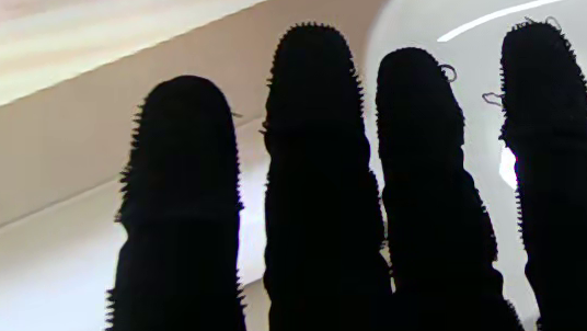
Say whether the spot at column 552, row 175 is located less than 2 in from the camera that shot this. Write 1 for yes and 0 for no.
0
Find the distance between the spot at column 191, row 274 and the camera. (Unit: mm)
107 mm
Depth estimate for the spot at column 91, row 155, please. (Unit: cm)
33.8 cm
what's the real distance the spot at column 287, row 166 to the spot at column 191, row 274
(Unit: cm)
2.3 cm
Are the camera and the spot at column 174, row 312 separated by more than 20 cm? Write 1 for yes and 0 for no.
0
